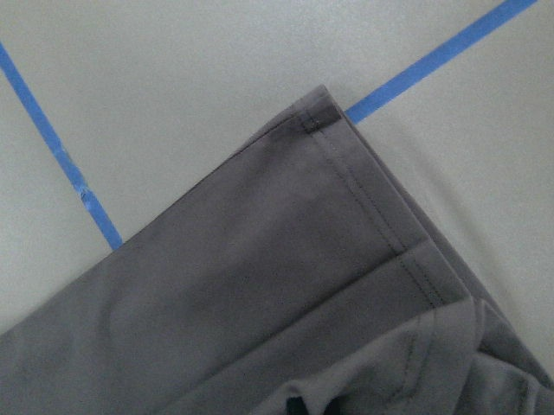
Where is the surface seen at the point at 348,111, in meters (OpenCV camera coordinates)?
(0.040, -0.054, 0.230)

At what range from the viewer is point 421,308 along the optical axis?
222mm

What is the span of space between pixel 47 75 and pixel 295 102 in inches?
6.81

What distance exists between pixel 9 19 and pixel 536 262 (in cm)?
36.9

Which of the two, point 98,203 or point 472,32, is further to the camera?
point 98,203

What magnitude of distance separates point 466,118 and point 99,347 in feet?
0.877

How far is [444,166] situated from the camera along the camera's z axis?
0.728 feet

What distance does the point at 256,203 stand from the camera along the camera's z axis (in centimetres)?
24.1

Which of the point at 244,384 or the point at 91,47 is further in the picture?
the point at 91,47

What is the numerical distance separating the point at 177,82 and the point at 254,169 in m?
0.074

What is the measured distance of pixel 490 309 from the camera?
21.0cm

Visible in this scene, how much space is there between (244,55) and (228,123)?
0.041 meters

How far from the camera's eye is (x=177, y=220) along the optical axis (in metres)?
0.253

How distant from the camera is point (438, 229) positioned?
0.731ft

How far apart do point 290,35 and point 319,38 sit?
18mm

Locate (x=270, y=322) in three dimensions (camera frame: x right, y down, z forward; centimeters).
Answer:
(-0.5, 7.0, 23.9)

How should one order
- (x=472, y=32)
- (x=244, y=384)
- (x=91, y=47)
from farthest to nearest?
1. (x=91, y=47)
2. (x=244, y=384)
3. (x=472, y=32)

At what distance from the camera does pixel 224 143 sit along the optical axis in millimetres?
246

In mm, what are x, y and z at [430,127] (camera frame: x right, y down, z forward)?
(85, -44, 222)

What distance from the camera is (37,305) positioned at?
27.5 centimetres

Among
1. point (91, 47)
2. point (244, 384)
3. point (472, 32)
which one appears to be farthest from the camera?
point (91, 47)

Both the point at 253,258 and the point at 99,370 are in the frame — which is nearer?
the point at 253,258

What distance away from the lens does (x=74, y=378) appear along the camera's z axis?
0.886 feet
